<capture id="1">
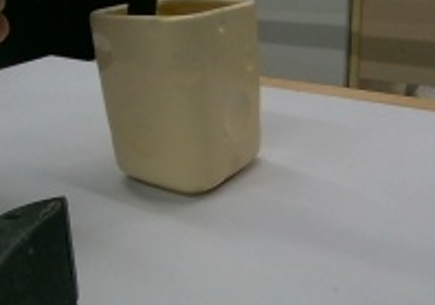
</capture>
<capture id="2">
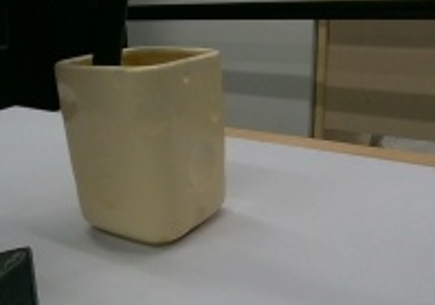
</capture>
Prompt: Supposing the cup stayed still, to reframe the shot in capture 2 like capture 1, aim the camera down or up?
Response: down

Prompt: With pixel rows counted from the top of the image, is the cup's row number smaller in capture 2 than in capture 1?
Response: no

